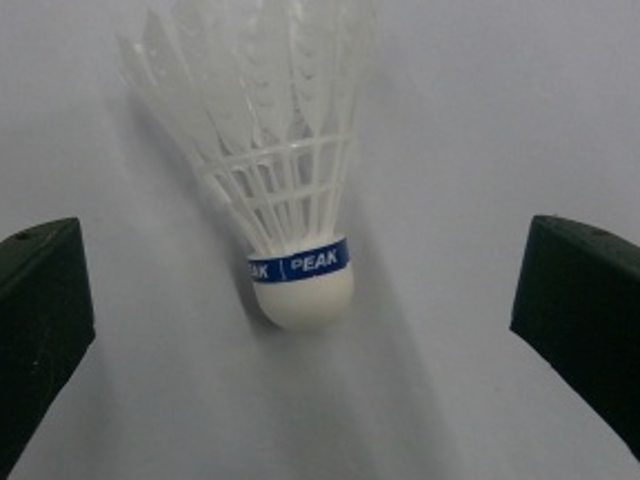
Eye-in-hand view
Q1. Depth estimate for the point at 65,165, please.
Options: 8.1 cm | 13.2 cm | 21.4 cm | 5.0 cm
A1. 13.2 cm

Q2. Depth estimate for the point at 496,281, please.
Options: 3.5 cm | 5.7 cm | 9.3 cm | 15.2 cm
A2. 15.2 cm

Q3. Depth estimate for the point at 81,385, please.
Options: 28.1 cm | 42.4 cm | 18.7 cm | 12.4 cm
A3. 12.4 cm

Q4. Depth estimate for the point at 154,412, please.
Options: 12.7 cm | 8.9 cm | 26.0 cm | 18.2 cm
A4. 12.7 cm

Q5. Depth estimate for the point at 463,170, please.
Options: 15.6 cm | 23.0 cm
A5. 15.6 cm

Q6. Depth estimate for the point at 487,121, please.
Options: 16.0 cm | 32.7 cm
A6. 16.0 cm

